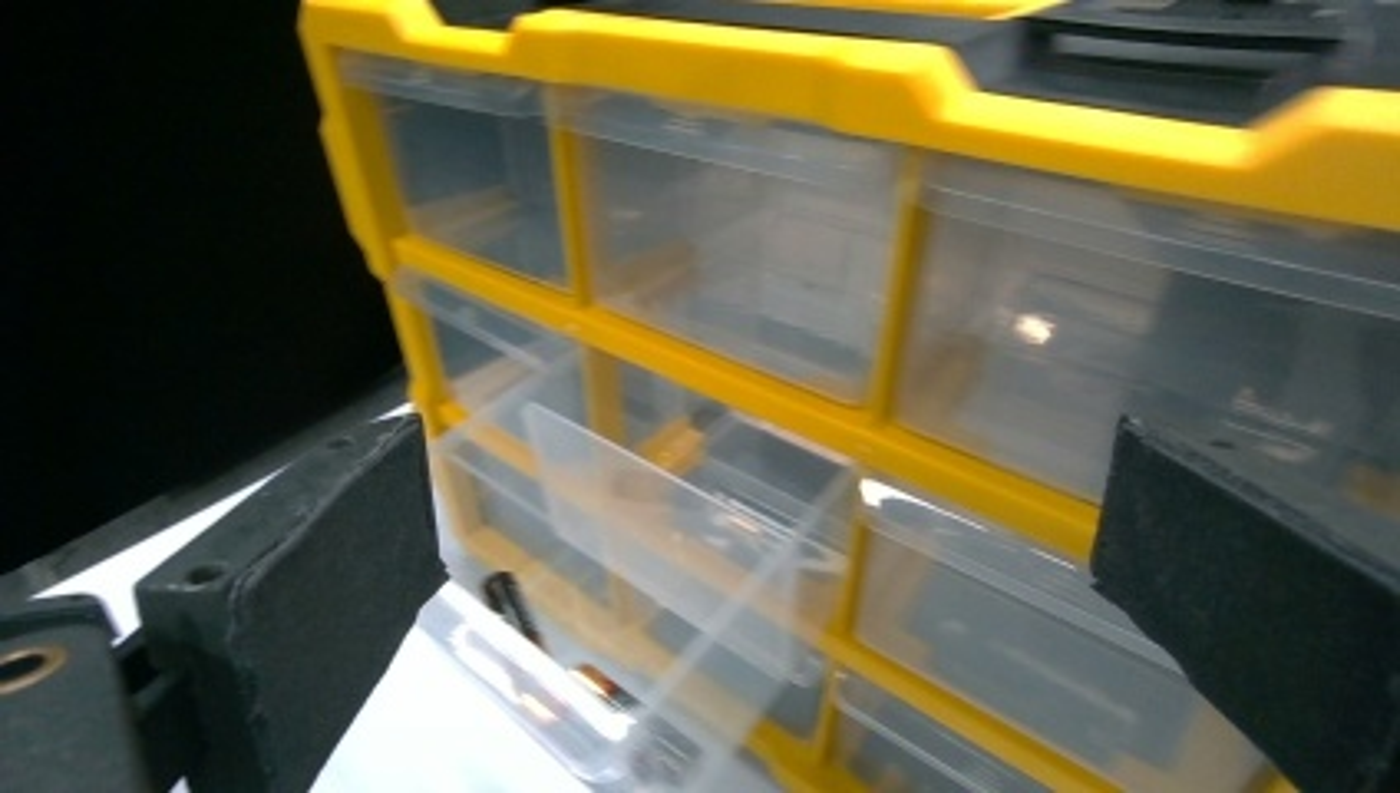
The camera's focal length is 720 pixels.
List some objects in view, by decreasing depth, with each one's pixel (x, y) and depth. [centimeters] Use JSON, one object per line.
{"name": "clear plastic drawer", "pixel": [483, 351], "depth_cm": 34.0}
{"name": "clear plastic drawer", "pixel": [889, 745], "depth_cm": 28.2}
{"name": "clear plastic drawer", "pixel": [473, 170], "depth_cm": 28.0}
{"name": "clear plastic drawer", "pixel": [569, 368], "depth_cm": 27.5}
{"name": "yellow storage drawer cabinet", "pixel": [784, 361], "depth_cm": 22.4}
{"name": "clear plastic drawer", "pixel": [982, 612], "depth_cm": 21.7}
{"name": "clear plastic drawer", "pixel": [767, 246], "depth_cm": 20.7}
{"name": "clear plastic drawer", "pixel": [1051, 312], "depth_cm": 16.4}

